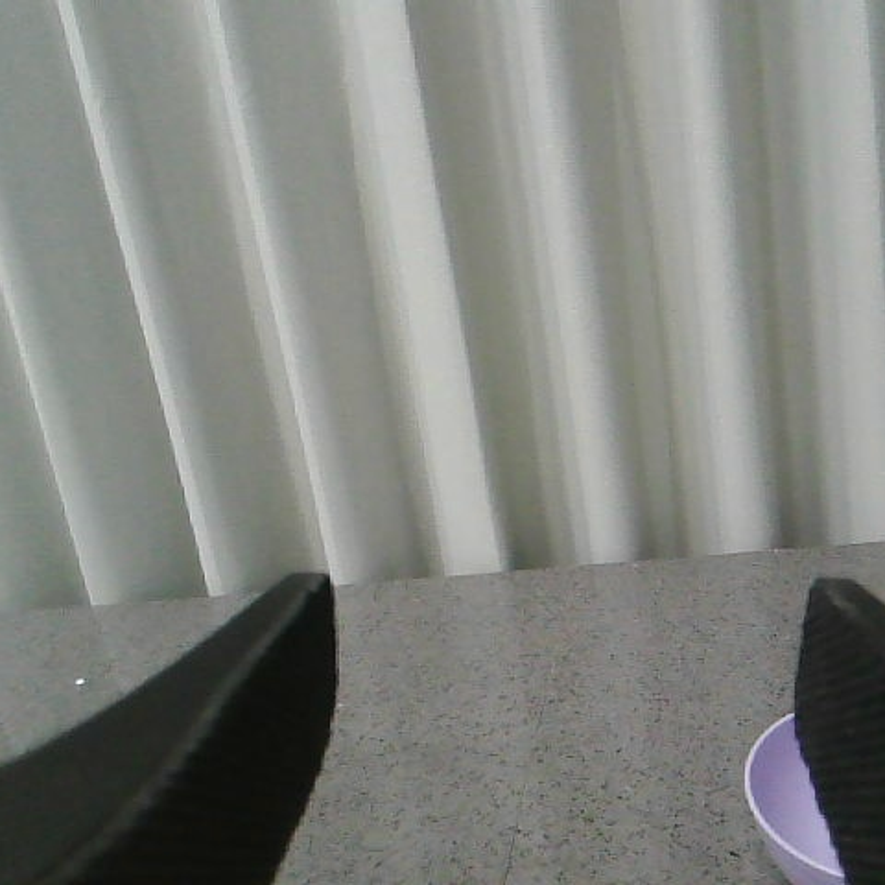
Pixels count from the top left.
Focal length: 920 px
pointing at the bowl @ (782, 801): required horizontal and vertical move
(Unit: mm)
Right: 111 millimetres, down: 290 millimetres
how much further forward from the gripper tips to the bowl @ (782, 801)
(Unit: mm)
274 millimetres
